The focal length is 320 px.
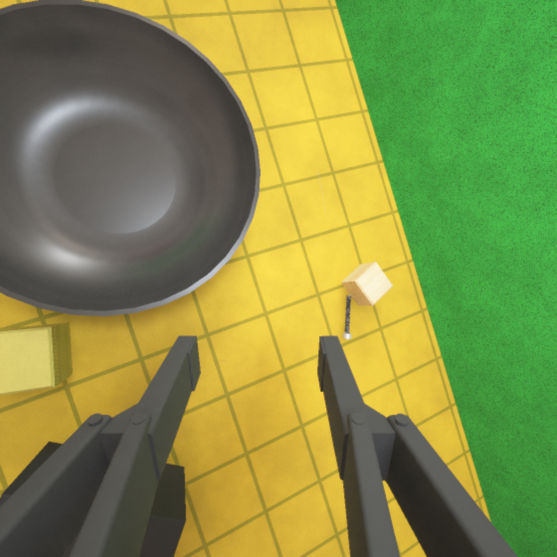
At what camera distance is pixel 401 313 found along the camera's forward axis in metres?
0.29

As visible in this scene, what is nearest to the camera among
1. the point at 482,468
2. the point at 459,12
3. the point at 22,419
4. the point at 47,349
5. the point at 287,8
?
the point at 47,349

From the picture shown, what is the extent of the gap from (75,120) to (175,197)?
3.19 inches

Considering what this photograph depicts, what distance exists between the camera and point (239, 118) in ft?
0.71

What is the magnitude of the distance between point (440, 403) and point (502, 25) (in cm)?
49.0

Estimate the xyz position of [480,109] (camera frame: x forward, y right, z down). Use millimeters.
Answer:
(479, 305, -254)

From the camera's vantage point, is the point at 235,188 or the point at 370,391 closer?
the point at 235,188

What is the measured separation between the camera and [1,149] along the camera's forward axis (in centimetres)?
19.8

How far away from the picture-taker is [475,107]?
48.5cm

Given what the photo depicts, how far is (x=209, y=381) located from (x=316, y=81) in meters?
0.27

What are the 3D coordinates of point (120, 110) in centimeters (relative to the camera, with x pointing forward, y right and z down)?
(22.6, -11.2, -11.9)

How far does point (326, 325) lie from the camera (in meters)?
0.27

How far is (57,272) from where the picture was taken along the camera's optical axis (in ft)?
0.65

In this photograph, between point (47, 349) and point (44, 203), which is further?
point (44, 203)

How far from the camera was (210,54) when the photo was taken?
0.25 meters

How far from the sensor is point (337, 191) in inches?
11.02

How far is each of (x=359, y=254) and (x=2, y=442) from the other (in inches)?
11.31
